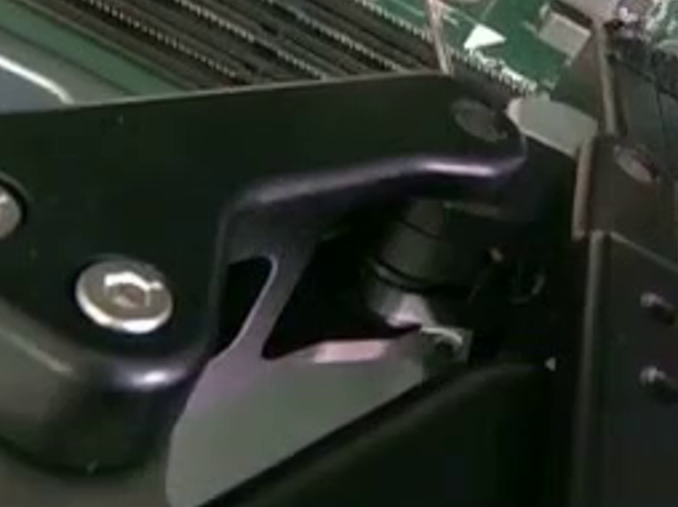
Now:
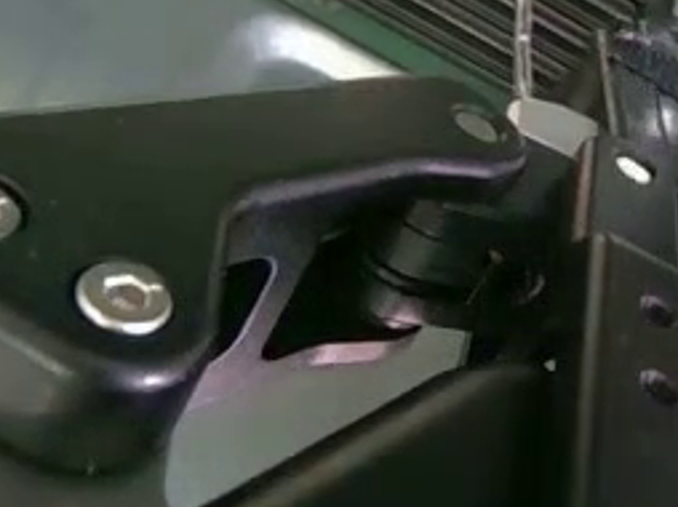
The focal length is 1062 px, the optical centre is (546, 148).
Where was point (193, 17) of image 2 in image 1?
hidden
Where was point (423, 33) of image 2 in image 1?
hidden
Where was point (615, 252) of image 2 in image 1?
on the gripper
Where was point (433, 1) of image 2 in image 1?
hidden
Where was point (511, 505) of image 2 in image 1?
on the gripper
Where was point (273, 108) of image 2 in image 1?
on the gripper
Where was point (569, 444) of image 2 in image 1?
on the gripper
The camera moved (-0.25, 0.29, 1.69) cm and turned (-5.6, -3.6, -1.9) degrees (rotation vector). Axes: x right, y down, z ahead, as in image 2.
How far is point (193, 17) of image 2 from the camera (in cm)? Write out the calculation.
In image 1: hidden, so can't triangulate
Depth by eye ~ 21.1 cm
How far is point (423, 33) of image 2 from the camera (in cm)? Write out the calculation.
In image 1: hidden, so can't triangulate
Depth by eye ~ 22.0 cm
